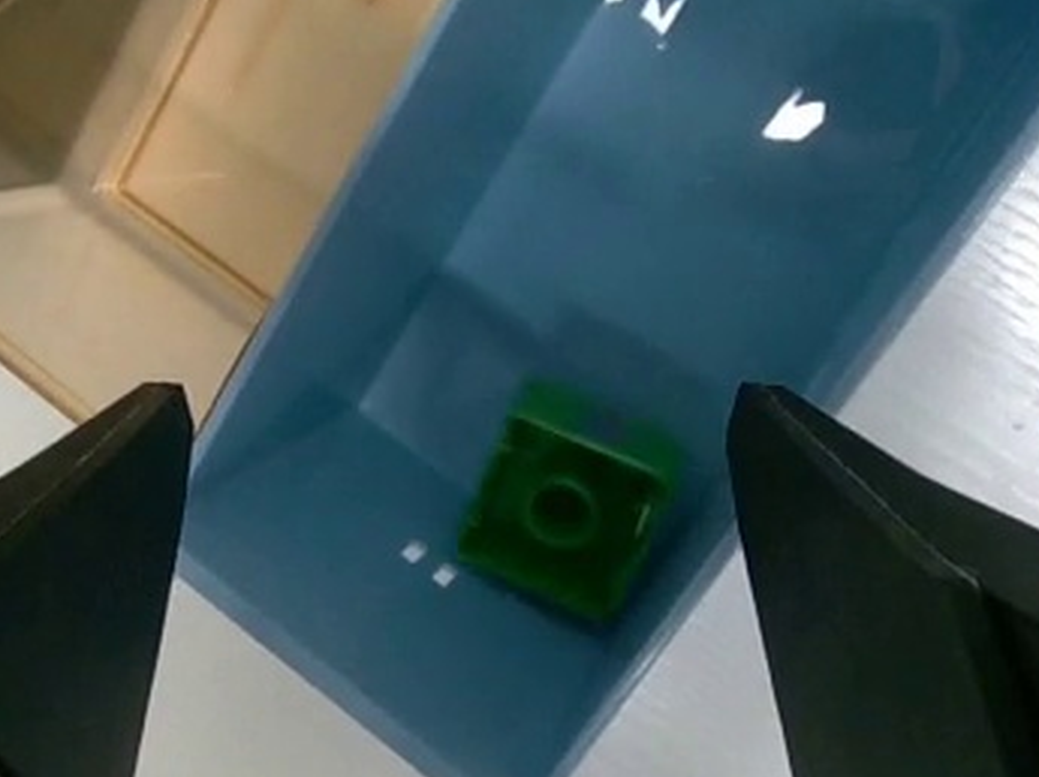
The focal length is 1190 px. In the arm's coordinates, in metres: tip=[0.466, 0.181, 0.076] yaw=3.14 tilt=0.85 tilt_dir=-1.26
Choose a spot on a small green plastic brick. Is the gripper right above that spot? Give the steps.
Small green plastic brick: pixel (573, 495)
Where the gripper would land: (605, 325)
Offset right in the image ≈ 0.000 m
Offset up in the image ≈ -0.028 m
Image right, in the arm's axes = (cos(yaw), sin(yaw)) = (cos(3.14), sin(3.14)) = (-1.000, 0.002)
Image up, in the arm's axes = (-sin(yaw), cos(yaw)) = (-0.002, -1.000)
Move = offset right * image right + offset up * image up = 0.000 * (-1.000, 0.002) + (-0.028) * (-0.002, -1.000) = (0.000, 0.028) m
Target = tip + move = (0.466, 0.181) + (0.000, 0.028) = (0.466, 0.209) m
Distance to move = sqrt(0.000^2 + 0.028^2) = 0.028 m
Lined up (within 0.02 m)? 0.028 >= 0.02, so no
